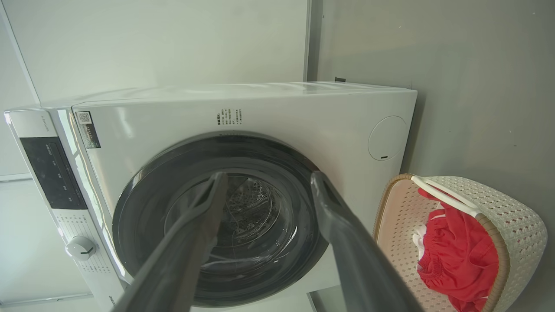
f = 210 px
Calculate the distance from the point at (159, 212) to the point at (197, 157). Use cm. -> Just about 15.5 centimetres.
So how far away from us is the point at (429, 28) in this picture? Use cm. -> Estimated at 48.1 centimetres.
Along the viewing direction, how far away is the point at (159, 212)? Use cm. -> Approximately 45.1 centimetres.
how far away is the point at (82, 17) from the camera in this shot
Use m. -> The point at (82, 17) sits about 0.746 metres away.
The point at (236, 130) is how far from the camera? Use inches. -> The point at (236, 130) sits about 16.8 inches away.
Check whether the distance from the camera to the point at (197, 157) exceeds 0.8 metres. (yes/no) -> no
